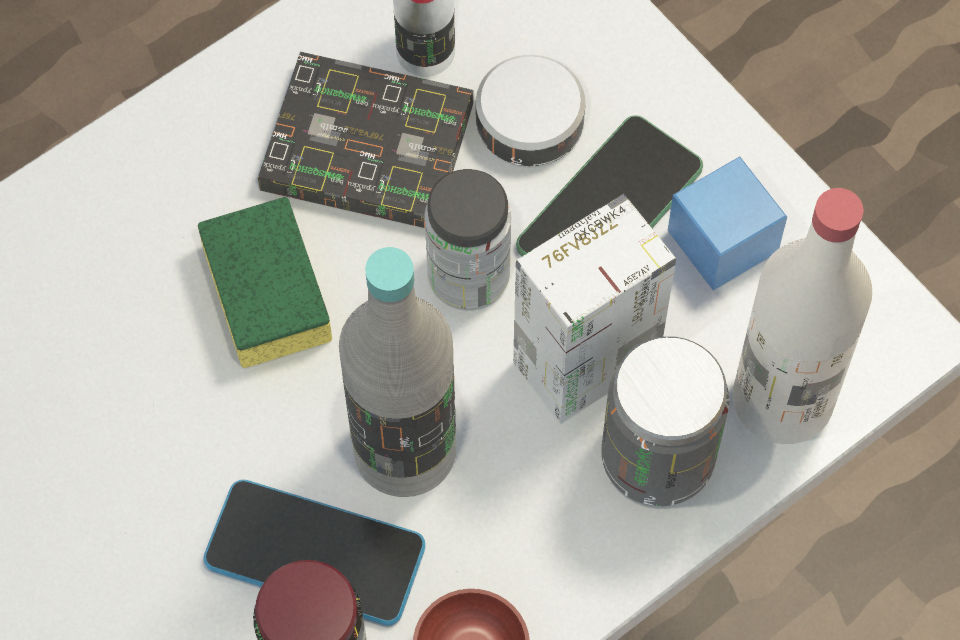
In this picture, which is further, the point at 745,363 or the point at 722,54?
the point at 722,54

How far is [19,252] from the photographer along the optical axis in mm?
1782

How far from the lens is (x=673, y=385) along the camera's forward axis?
1.594 meters

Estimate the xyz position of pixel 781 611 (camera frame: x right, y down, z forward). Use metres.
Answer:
(0.300, 0.290, 2.314)

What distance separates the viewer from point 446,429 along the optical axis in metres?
1.626

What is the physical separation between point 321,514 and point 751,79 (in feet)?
3.486

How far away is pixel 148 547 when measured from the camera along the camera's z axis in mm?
1681

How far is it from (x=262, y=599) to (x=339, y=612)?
0.052 meters

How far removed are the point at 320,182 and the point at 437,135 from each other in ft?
0.323

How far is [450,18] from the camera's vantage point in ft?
5.879

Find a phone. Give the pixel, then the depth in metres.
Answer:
(315, 532), 1.677 metres

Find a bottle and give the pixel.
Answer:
[804, 326]

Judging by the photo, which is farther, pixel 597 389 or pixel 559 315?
pixel 597 389

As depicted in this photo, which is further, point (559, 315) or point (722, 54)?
point (722, 54)

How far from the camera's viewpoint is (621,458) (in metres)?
1.639

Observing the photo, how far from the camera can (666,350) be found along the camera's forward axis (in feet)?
5.266

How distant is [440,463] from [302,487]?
0.108 metres

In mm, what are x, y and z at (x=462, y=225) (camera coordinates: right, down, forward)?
(-12, -67, 1659)

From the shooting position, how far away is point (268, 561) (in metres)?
1.668
